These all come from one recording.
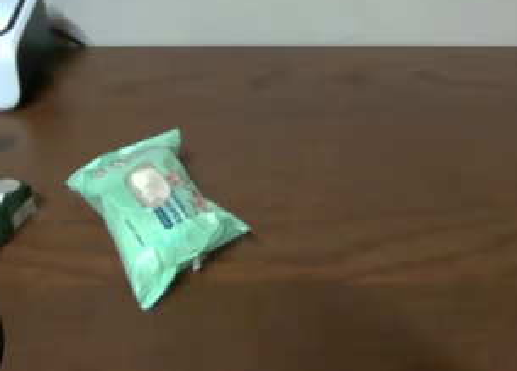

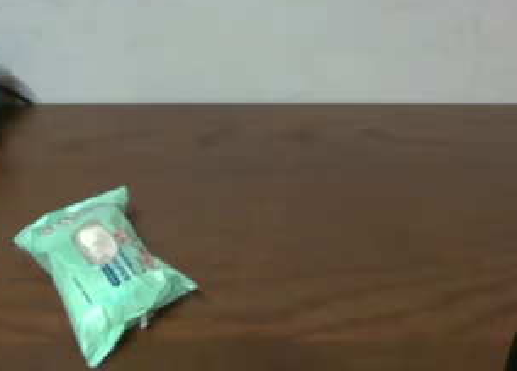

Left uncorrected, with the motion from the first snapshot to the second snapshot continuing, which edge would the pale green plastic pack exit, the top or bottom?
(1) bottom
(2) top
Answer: (1) bottom
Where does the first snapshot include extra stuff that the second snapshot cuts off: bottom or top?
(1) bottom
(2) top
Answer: (1) bottom
